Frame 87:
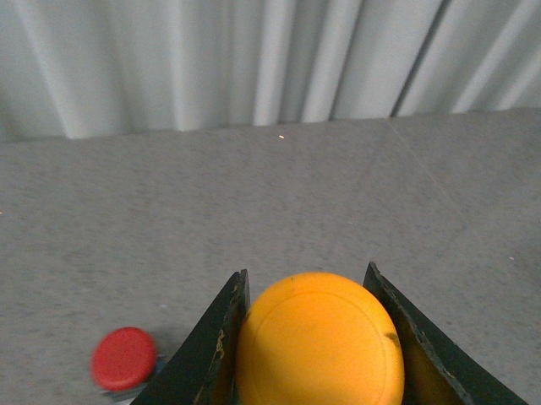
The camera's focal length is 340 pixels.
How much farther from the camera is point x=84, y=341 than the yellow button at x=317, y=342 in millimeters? 206
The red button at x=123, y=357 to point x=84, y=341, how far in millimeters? 100
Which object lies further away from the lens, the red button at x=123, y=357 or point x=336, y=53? point x=336, y=53
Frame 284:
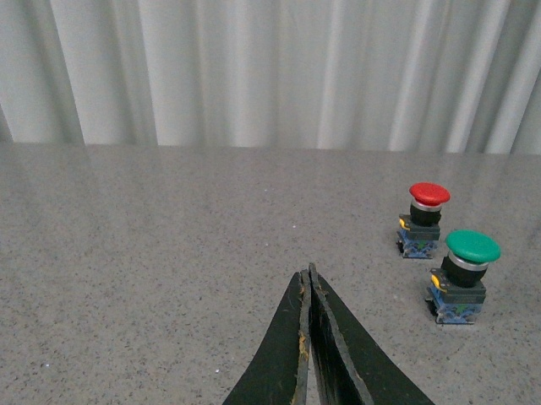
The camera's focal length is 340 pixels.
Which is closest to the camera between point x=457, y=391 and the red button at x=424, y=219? point x=457, y=391
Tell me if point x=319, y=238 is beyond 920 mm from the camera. no
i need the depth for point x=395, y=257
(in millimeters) 363
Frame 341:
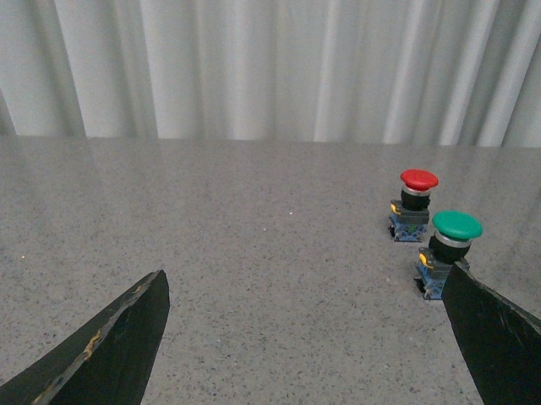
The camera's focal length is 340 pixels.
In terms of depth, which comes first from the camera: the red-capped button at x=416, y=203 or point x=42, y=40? red-capped button at x=416, y=203
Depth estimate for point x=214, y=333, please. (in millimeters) 266
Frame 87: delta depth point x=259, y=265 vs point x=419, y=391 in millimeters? 287
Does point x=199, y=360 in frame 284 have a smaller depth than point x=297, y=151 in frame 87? yes
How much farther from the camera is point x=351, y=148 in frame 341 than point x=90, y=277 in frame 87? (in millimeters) 346
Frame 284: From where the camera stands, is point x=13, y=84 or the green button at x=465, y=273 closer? green button at x=465, y=273
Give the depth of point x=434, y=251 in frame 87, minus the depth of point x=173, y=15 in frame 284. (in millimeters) -165
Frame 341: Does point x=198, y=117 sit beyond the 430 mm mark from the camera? yes
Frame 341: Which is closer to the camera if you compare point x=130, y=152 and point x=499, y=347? point x=499, y=347
